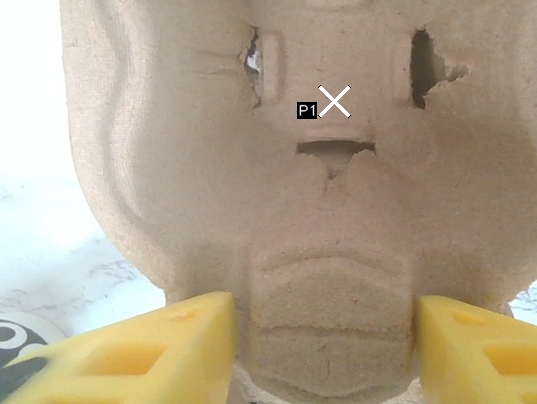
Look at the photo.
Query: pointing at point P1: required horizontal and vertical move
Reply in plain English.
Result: 0.002 metres right and 0.029 metres up.
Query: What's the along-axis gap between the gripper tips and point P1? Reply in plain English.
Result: That'd be 0.053 metres.
